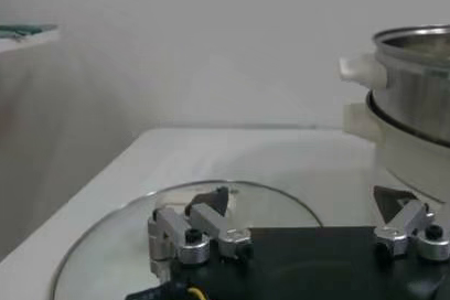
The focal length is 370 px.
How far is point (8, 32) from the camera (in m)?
0.51
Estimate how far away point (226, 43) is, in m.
0.69
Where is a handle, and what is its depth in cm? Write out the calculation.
Pixel: (362, 70)
Edges: (340, 71), (386, 71)
Size in the image = 386 - 340 = 46 px
Physical size ≈ 4.6 cm
Distance = focal length * physical size / size in the image = 370 * 4.6 / 46 = 37.0 cm
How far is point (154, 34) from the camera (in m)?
0.69
